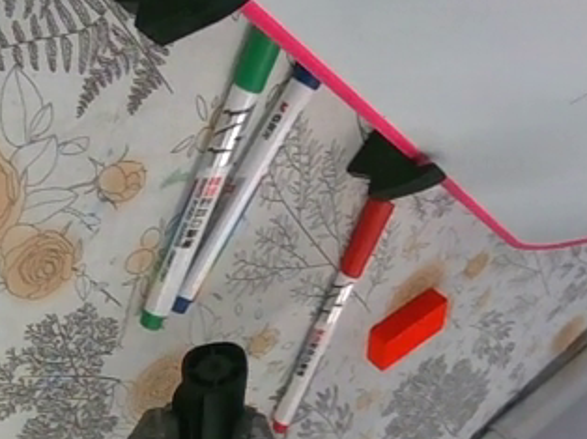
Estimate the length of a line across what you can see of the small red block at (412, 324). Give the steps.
True size ≈ 5.6 cm
Endpoints: (367, 356), (446, 301)
Apparent size = √((446 − 367)² + (356 − 301)²) = 96 px
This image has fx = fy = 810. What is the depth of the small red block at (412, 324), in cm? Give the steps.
Distance from the camera = focal length × true size ÷ apparent size = 810 × 5.6 ÷ 96 = 47.2 cm
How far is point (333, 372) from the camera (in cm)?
44.8
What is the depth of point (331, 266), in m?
0.385
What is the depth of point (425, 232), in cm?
42.4
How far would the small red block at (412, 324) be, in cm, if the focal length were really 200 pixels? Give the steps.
Distance from the camera = focal length × true size ÷ apparent size = 200 × 5.6 ÷ 96 = 11.7 cm
